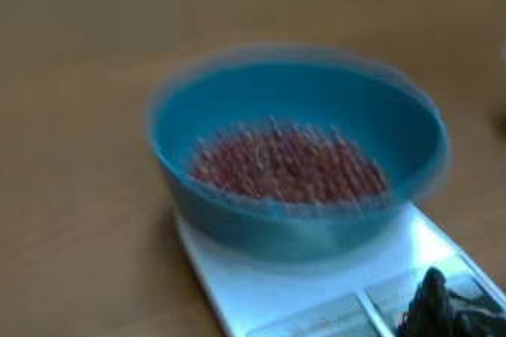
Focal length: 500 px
**Question:** Forward gap along the gripper's axis between gripper tips and the beans in inches?
**Answer:** 9 inches in the pointing direction.

**Question:** What's the planar correction from the current tool axis to the scale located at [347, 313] in inches?
**Answer:** Move the gripper 4 inches to the right and 5 inches down.

**Question:** Please report the distance between the lens and the scale. Report lengths in inches.
**Answer:** 11 inches.

**Question:** how far left-right is the beans relative to the hand
Report lengths in inches.
**Answer:** Should be 3 inches to the right.

